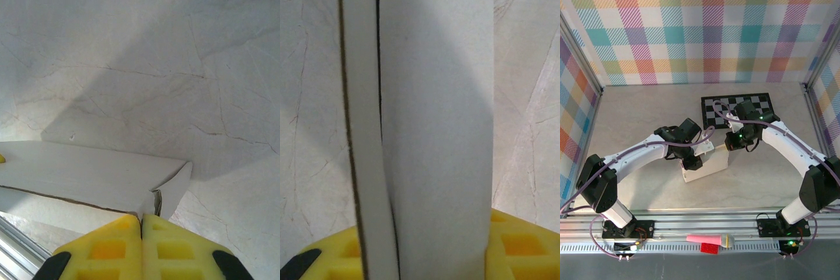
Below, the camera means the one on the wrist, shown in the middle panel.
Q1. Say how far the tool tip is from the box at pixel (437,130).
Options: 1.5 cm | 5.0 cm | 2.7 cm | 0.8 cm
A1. 5.0 cm

